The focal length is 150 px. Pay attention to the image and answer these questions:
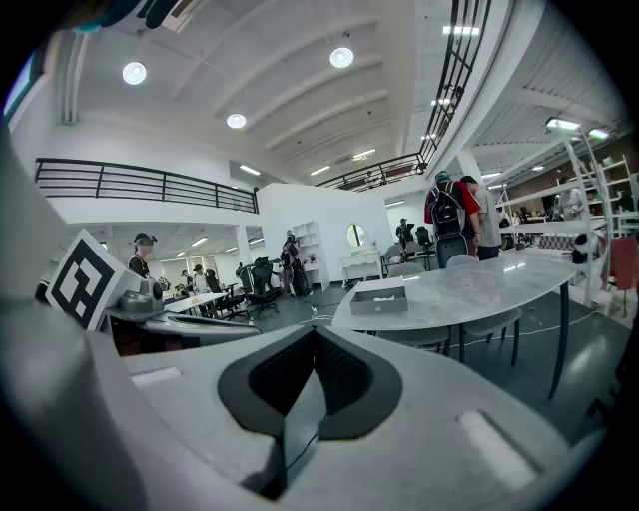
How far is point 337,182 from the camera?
567.0 cm

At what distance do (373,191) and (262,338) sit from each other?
18.289 ft

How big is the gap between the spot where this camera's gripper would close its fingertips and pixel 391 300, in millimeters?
540

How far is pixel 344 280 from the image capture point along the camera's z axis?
3665 mm

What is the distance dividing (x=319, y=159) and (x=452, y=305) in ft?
27.929

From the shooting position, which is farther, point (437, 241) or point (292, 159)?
point (292, 159)

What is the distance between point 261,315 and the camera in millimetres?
2771

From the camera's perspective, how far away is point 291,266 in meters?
3.514

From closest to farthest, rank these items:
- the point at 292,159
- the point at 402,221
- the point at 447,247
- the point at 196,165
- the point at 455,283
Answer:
1. the point at 455,283
2. the point at 447,247
3. the point at 196,165
4. the point at 402,221
5. the point at 292,159

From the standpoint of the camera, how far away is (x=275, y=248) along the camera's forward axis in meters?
4.790

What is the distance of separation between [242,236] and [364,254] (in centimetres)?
360.4

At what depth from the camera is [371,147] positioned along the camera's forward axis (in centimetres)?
655.9

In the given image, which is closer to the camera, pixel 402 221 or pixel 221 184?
pixel 221 184

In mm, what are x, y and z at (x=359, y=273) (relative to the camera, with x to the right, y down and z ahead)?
(1061, 547, 3688)

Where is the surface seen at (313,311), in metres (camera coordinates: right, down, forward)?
(-0.082, 1.049, 2.544)

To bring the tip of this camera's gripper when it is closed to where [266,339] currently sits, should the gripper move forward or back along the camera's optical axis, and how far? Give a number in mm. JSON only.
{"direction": "back", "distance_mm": 27}

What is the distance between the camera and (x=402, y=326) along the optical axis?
0.429 meters

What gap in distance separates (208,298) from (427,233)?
6.874 metres

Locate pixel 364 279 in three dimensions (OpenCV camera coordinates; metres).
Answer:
(1.147, 0.674, 3.536)

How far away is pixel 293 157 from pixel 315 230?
5.083 meters

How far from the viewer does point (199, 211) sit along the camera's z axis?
10.918 feet

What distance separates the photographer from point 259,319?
256.8cm

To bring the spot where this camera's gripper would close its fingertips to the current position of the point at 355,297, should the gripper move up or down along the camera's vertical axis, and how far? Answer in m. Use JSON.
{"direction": "down", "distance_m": 0.171}

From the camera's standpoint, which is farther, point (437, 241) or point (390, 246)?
point (390, 246)

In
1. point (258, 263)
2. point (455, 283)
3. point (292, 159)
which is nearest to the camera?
point (455, 283)

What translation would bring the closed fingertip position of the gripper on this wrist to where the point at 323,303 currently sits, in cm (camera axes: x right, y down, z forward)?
(12.8, 94.0, 269.8)

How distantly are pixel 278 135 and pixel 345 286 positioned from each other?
6.391 m
